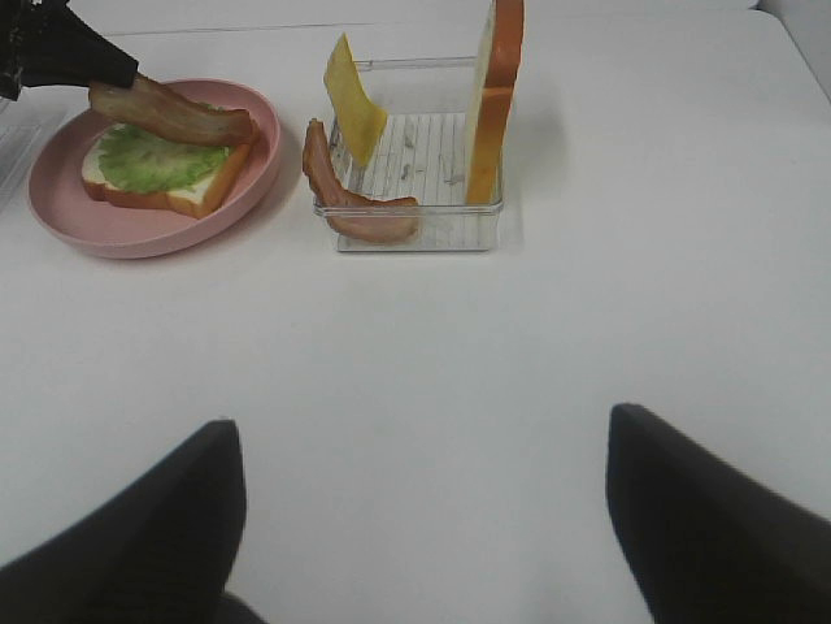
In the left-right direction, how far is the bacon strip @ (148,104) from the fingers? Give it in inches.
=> left by 7.3 inches
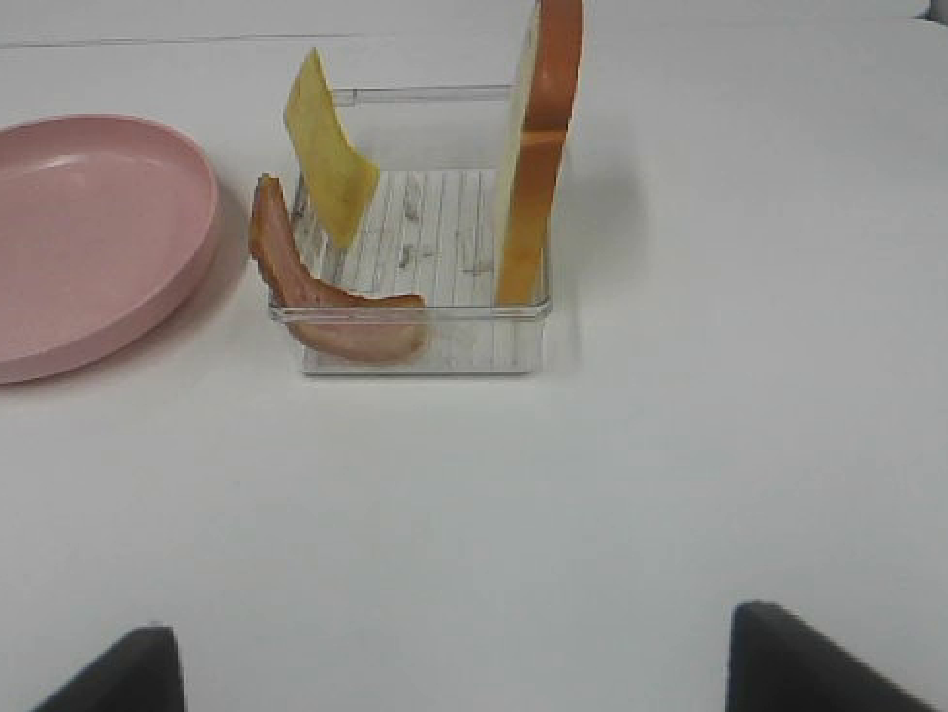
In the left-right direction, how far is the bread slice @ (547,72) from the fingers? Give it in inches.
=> right by 2.1 inches
